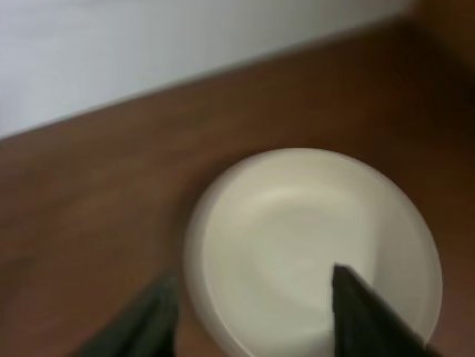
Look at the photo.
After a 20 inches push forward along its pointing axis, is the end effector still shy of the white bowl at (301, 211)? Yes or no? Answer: no
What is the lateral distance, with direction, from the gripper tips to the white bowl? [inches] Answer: 2.2 inches right
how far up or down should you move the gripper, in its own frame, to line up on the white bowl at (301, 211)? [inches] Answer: 5.4 inches down
